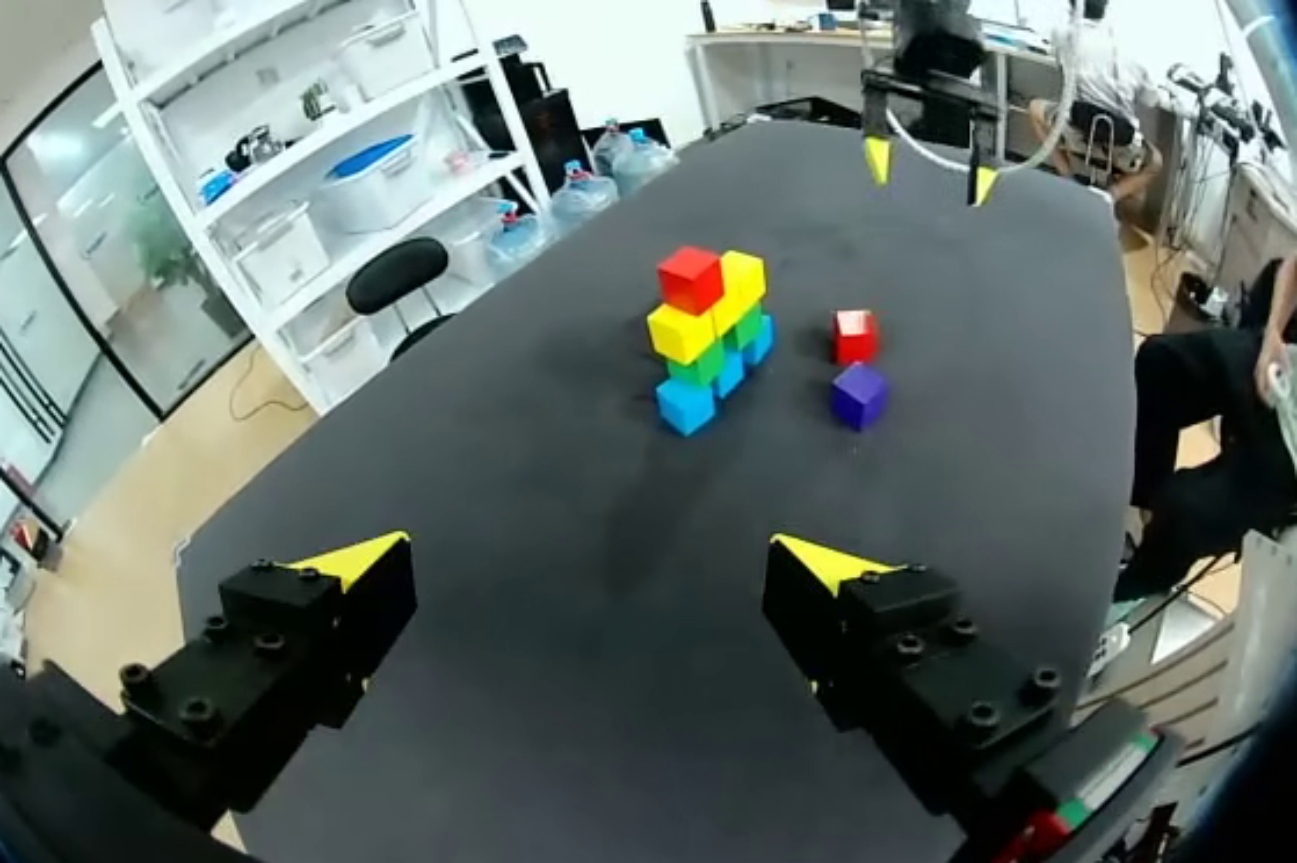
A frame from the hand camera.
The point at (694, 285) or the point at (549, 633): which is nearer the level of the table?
point at (549, 633)

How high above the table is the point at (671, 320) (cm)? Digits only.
8.9

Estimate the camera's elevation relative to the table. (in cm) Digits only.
28.3

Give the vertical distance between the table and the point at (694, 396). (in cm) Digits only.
3.1

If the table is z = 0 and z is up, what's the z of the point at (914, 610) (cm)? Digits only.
20.1

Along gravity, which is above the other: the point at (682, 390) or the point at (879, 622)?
point at (879, 622)

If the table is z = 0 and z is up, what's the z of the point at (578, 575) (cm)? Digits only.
0.0

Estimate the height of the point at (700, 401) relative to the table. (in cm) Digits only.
2.5

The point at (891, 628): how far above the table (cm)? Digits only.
20.0

